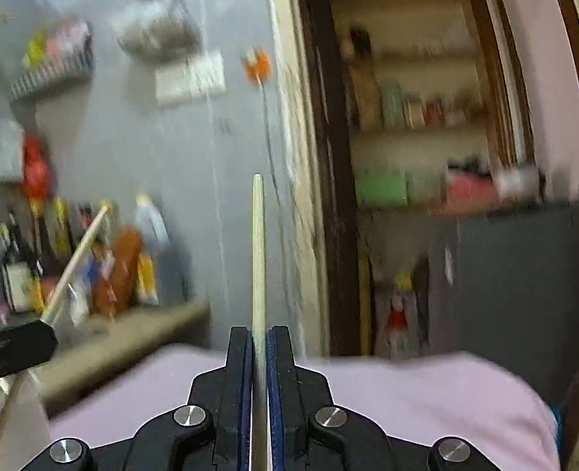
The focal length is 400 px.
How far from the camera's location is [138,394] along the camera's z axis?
1.408 feet

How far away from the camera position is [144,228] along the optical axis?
2.648 feet

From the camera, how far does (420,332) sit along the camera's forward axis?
1.688 m

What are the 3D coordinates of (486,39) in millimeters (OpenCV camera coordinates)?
(1027, -986, 1676)

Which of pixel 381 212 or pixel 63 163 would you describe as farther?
pixel 381 212

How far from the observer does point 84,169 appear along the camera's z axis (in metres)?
0.931

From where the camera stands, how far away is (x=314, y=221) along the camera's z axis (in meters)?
0.815

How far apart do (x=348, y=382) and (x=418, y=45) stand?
199.2 cm

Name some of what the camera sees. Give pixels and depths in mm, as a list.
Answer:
- shelves (413,105): 1918 mm

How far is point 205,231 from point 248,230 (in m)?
0.099

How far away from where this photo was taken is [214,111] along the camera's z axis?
2.691ft

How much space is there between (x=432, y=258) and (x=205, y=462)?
1.461 m

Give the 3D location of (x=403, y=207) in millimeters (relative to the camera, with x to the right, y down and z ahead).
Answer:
(588, -141, 1990)

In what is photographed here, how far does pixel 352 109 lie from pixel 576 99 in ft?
3.816

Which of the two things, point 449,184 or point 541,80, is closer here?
point 541,80

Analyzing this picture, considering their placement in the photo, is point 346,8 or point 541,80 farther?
point 346,8

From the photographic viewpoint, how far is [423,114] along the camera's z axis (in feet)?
6.259

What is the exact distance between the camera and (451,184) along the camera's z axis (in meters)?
1.714
